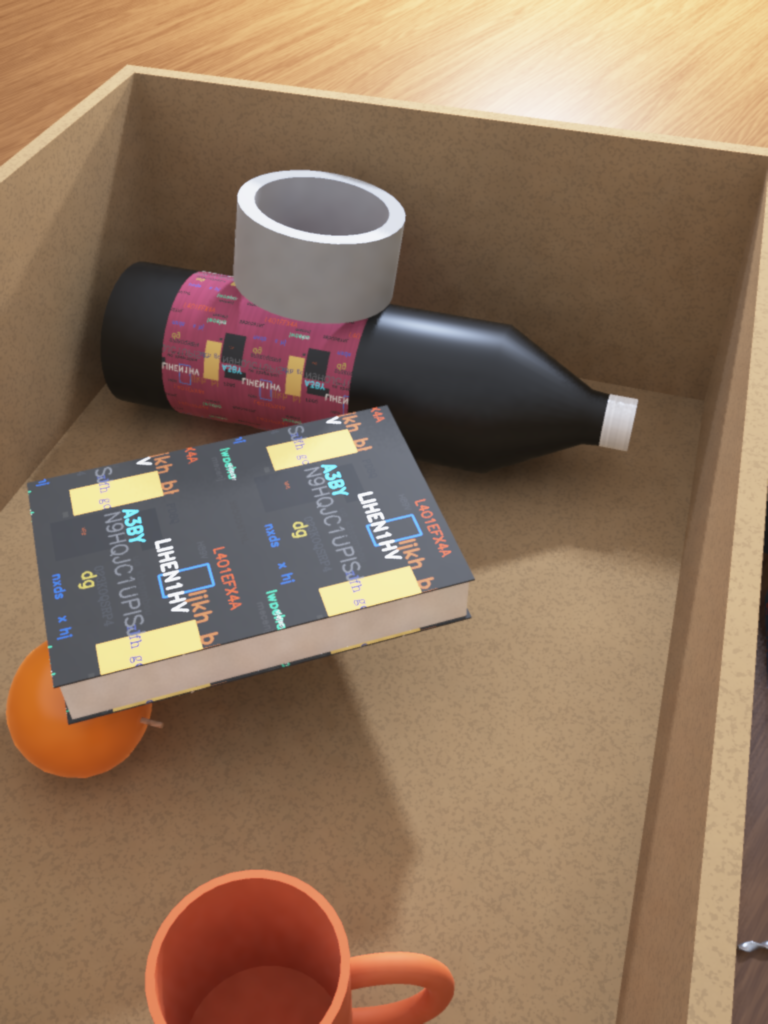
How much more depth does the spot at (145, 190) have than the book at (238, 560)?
It's 24.1 centimeters farther away.
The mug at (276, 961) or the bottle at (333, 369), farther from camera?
I think the bottle.
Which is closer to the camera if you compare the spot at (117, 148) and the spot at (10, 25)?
The spot at (117, 148) is nearer.
